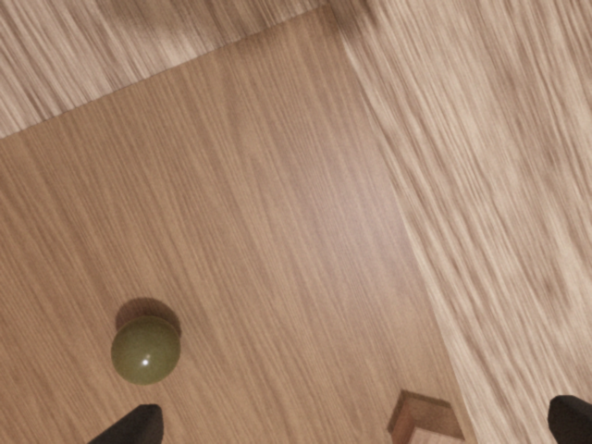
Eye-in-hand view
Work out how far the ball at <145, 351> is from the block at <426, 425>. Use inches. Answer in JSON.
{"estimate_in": 7.5}
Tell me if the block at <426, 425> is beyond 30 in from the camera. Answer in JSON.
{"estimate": false}
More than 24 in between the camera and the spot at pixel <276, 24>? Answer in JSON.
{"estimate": false}
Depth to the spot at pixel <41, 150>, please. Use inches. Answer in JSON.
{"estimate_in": 12.7}
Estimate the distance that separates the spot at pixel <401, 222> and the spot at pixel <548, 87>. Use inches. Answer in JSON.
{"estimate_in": 4.7}
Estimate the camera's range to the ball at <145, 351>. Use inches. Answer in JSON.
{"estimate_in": 12.3}
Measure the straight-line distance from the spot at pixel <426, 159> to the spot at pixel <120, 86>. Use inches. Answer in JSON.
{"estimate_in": 7.8}
